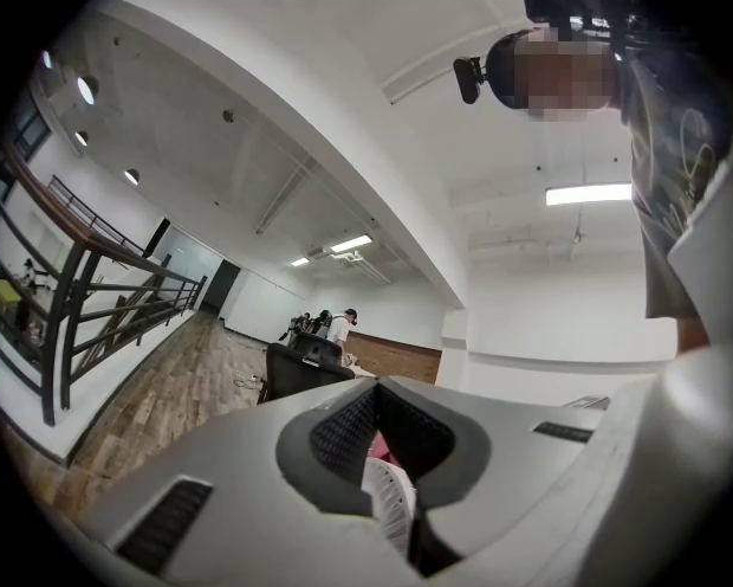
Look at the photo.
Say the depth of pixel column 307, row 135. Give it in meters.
about 0.86 m
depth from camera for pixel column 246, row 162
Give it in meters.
about 2.57 m
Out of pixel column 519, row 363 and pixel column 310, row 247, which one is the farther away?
pixel column 310, row 247
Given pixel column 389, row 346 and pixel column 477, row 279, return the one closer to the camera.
pixel column 477, row 279
